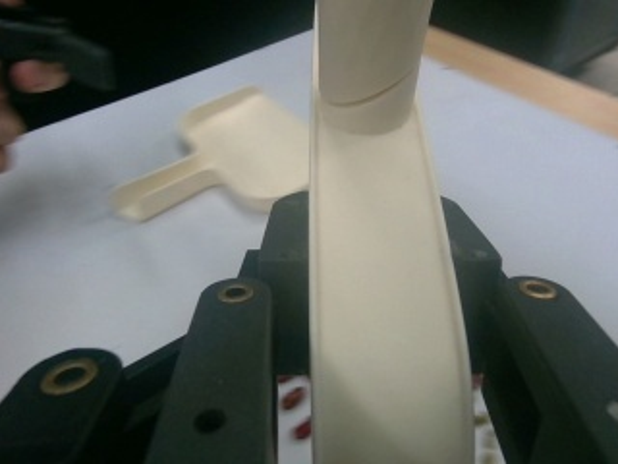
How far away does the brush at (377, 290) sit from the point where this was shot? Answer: Close to 7.2 cm.
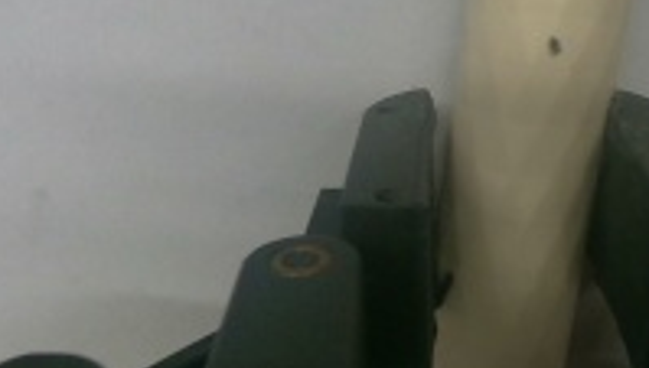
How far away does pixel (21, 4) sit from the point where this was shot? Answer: Close to 12.0 cm.
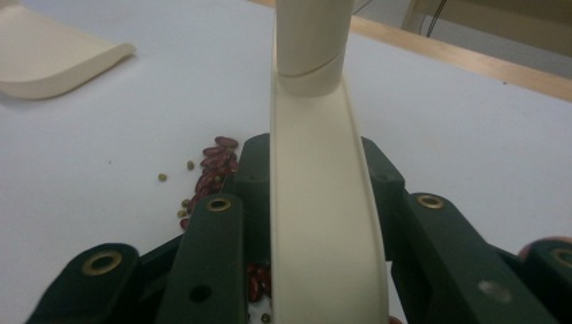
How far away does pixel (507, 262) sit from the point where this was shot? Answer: Close to 6.6 cm.
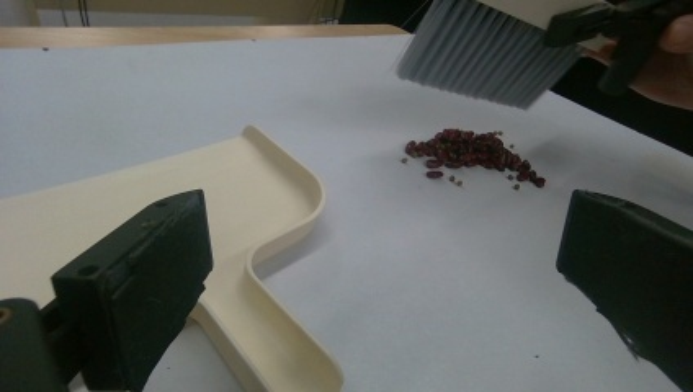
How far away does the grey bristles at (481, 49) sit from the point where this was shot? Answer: Close to 25.6 cm.
